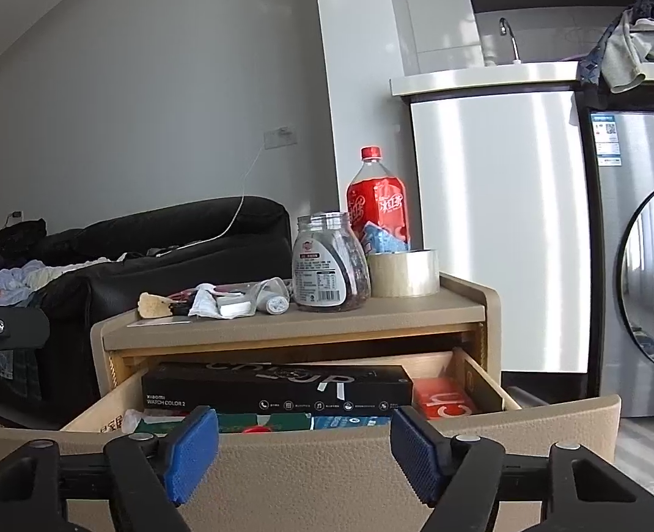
**Question:** Guess how far the orange box at 444,397 is from the lens.
**Answer:** 428 millimetres

**Question:** How far is it from the red soda bottle at 378,195 over to the black watch box at 279,388?
**Answer:** 338 millimetres

**Question:** Guess how far the black watch box at 279,388 is from the lens.
**Answer:** 428 millimetres

**Question:** Say which is more distant from the camera: the tape roll at 404,272 or the black sofa at 165,277.
**Answer:** the black sofa

**Question:** I'd like the distance from the camera to the spot at pixel 483,30.
**Answer:** 1553 millimetres

**Question:** Please identify which of the beige bedside cabinet at 291,321 and the red soda bottle at 378,195 is nearest the camera.
**Answer:** the beige bedside cabinet

**Question:** How far away does the spot at pixel 253,96 sit from the point where this was shot?
**Answer:** 2052 millimetres

**Question:** Estimate the distance between the camera and the spot at pixel 119,169.
**Answer:** 2449 millimetres

